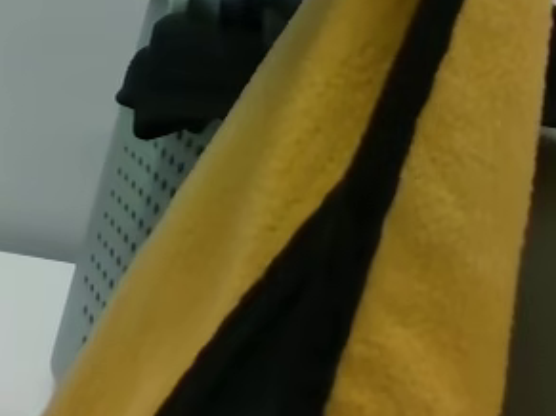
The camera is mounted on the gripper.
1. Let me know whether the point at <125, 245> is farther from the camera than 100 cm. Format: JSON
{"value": false}
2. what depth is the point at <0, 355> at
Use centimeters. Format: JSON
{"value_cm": 57.2}
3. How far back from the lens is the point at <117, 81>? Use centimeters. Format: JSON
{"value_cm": 74.4}
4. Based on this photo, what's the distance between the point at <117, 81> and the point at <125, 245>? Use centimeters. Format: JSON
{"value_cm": 28.2}
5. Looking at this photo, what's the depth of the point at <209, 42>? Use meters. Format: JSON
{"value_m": 0.420}
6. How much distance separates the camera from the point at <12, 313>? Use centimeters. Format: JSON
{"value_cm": 63.6}
